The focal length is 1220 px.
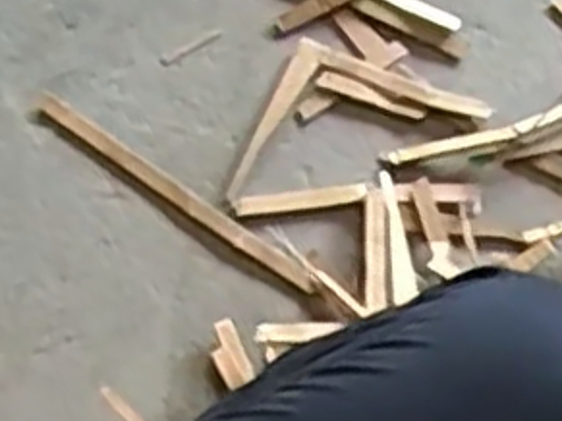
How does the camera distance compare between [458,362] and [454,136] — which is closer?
[458,362]

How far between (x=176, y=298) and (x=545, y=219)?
27.3 cm

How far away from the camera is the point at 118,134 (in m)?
0.912

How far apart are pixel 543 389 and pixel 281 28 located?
1.674ft

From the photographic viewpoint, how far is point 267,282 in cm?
87.9

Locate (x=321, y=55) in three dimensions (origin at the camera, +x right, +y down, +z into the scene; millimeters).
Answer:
(31, -118, 918)

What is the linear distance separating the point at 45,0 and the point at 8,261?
0.204m

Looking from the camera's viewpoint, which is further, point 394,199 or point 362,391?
point 394,199

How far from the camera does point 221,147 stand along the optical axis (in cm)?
89.7

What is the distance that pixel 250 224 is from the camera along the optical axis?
88.1 centimetres

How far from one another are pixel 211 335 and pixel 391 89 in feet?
0.742

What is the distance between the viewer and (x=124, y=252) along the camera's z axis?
884mm

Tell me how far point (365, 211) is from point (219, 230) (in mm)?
107

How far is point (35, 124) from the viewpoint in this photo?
91.2 centimetres

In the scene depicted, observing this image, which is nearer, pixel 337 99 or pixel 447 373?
pixel 447 373

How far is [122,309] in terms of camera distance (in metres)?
0.872

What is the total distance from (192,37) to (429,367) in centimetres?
51.0

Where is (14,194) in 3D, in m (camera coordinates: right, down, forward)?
(-0.193, -0.012, 0.895)

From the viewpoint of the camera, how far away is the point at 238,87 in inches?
36.16

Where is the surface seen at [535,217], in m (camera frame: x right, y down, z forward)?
(0.186, 0.005, 0.883)

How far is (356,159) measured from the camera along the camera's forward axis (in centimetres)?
89.4
